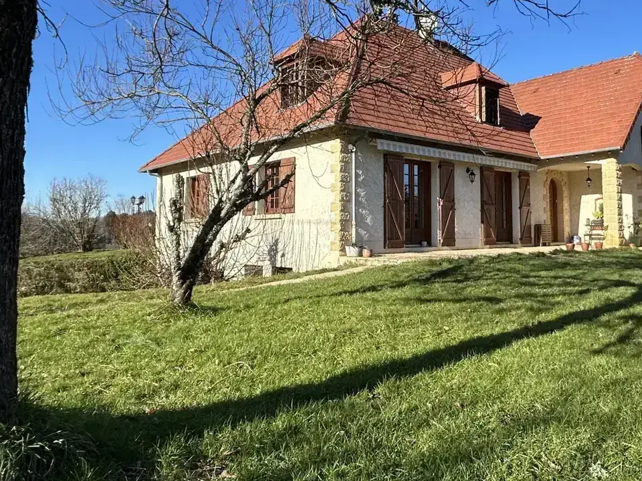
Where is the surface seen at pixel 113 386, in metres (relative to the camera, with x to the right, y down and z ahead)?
(-1.44, 1.02, 4.50)

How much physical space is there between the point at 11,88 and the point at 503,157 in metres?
14.9

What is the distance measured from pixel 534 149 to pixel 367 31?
477 inches

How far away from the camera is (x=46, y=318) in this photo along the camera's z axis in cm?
771

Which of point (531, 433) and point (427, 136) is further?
point (427, 136)

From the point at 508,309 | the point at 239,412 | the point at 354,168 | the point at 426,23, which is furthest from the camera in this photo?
the point at 354,168

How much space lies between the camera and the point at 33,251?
79.1ft

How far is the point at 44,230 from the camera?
24852 mm

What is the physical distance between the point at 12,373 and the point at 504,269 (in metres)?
8.22

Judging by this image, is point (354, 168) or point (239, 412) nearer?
point (239, 412)

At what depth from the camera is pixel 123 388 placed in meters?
4.44

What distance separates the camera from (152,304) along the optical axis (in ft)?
27.3

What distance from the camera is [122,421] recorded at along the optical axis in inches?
143

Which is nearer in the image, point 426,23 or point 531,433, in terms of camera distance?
point 531,433

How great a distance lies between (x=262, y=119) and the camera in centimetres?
968

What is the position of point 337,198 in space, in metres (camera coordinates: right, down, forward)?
(0.47, -0.99, 12.68)

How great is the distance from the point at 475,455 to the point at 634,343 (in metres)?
2.88

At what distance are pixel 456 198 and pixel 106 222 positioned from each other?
1694 cm

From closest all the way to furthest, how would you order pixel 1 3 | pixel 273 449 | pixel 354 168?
pixel 1 3
pixel 273 449
pixel 354 168

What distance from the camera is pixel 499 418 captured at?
3.40 m

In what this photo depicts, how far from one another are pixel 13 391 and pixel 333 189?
10261 millimetres

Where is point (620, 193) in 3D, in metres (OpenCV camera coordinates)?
(9.93, -1.55, 16.91)

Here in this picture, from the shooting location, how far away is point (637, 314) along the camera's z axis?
5929 millimetres
